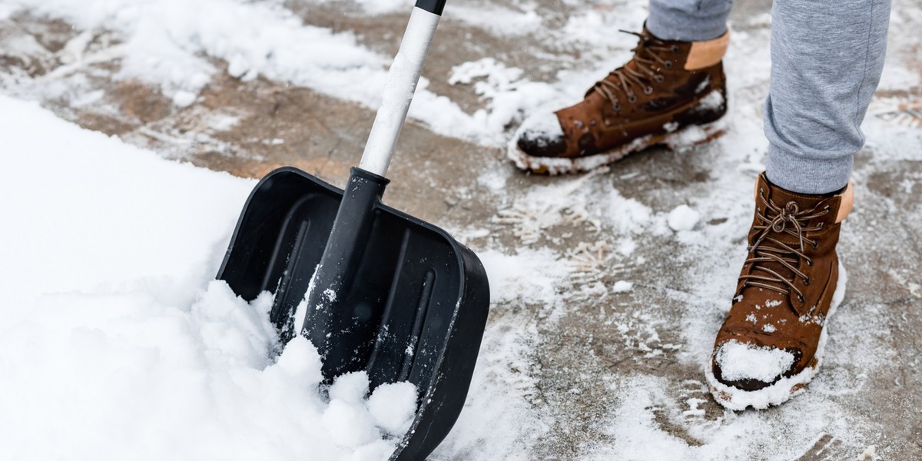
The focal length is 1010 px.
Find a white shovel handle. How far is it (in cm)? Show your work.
Position in the image: (399, 88)
Endpoints: (372, 171), (430, 1)
Span in pixels = sqrt((430 - 372)^2 + (171 - 1)^2) = 180 px
Real span ≈ 19.9 cm
Depth = focal length * real span / span in pixels = 1010 * 19.9 / 180 = 111.7 cm
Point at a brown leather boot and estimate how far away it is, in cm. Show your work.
Position in the image: (780, 299)
Endpoints: (745, 407), (811, 195)
Span in pixels = sqrt((811 - 745)^2 + (407 - 195)^2) = 222 px
Real span ≈ 25.8 cm
Depth = focal length * real span / span in pixels = 1010 * 25.8 / 222 = 117.4 cm
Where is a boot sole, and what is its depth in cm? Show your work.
Position in the image: (617, 153)
Endpoints: (517, 166), (725, 131)
Span in pixels = sqrt((725 - 517)^2 + (166 - 131)^2) = 211 px
Real span ≈ 32.4 cm
Depth = focal length * real span / span in pixels = 1010 * 32.4 / 211 = 155.1 cm
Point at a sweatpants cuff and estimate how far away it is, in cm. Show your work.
Position in the image: (807, 171)
Endpoints: (765, 167), (848, 176)
Span in pixels = sqrt((848 - 765)^2 + (176 - 167)^2) = 83 px
Real span ≈ 9.6 cm
Depth = focal length * real span / span in pixels = 1010 * 9.6 / 83 = 116.8 cm
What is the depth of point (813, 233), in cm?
118.1
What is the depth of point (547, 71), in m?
1.818
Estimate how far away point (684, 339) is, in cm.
122.4
